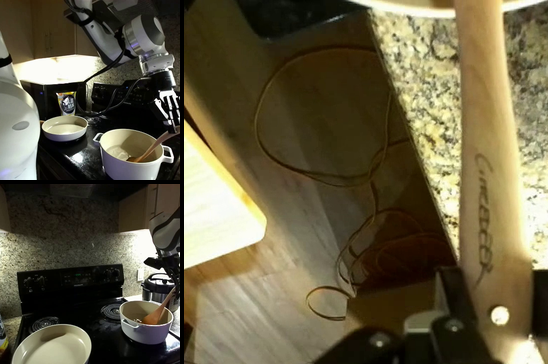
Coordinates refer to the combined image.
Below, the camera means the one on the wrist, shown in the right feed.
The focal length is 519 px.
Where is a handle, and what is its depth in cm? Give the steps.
Pixel: (487, 142)
Opposite edges: (460, 182), (518, 177)
Size in the image = √((518 − 460)² + (182 − 177)²) = 58 px
Real size ≈ 1.8 cm
Distance from the camera = focal length × real size ÷ size in the image = 519 × 1.8 ÷ 58 = 16.1 cm
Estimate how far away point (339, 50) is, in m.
1.283
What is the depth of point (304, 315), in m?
2.052
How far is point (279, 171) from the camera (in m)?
1.553
